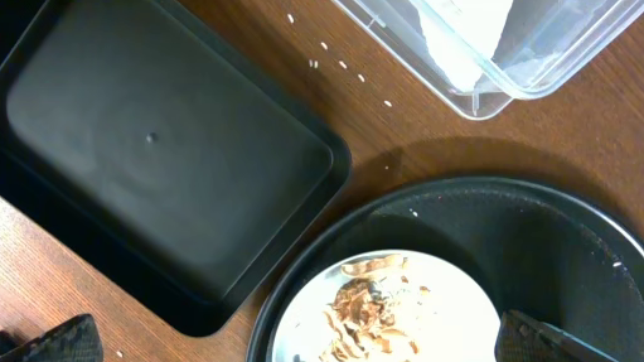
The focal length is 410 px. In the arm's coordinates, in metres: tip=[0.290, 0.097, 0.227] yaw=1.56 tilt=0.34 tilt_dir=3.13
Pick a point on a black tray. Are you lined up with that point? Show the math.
Black tray: at (90, 101)
Spot straight below the gripper: (300, 198)
Error right in the picture ≈ -0.168 m
Error up in the picture ≈ 0.076 m
Picture right, in the arm's axes = (cos(yaw), sin(yaw)) = (cos(1.56), sin(1.56)) = (0.011, 1.000)
Picture up, in the arm's axes = (-sin(yaw), cos(yaw)) = (-1.000, 0.011)
Move = error right * picture right + error up * picture up = -0.168 * (0.011, 1.000) + 0.076 * (-1.000, 0.011) = (-0.078, -0.167) m
Goal = tip + move = (0.290, 0.097) + (-0.078, -0.167) = (0.212, -0.070) m
Distance to move = sqrt((-0.078)^2 + (-0.167)^2) = 0.184 m
Lined up (within 0.02 m)? 0.184 >= 0.02, so no
